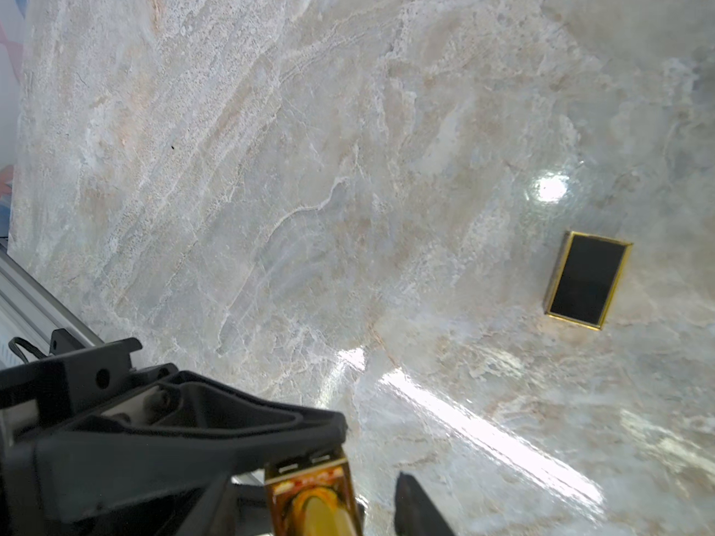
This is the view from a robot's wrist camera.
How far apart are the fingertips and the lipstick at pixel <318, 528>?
0.015 m
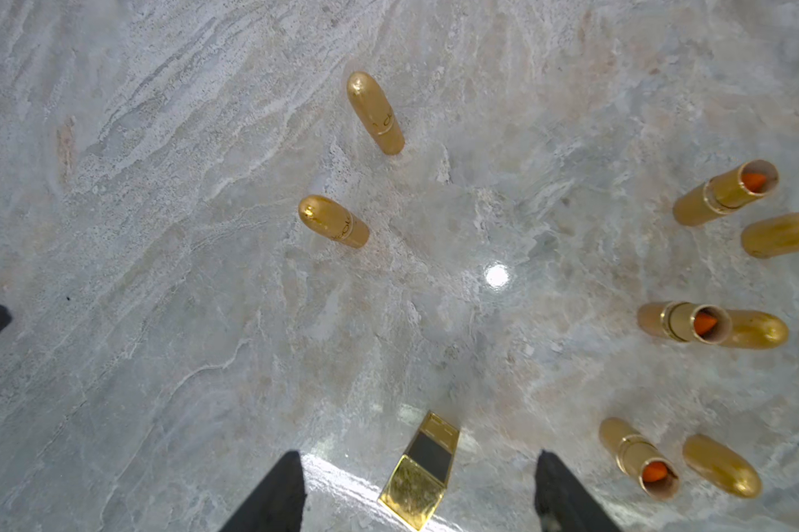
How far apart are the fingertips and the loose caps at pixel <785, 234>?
0.214 m
